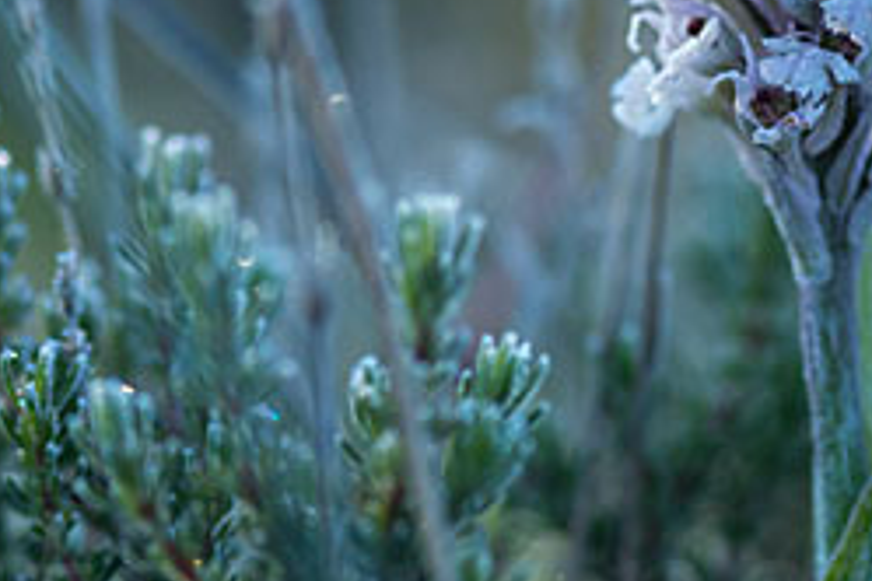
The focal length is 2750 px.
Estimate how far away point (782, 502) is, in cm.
30.8
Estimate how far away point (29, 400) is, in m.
0.232
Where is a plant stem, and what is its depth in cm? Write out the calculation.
Location: (831, 386)
Edges: (817, 579), (831, 236)
Span in pixels = √((831 − 817)² + (579 − 236)²) = 343 px
Physical span ≈ 2.9 cm
Depth = focal length × physical span ÷ span in pixels = 2750 × 2.9 ÷ 343 = 23.3 cm
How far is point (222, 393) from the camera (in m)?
0.239
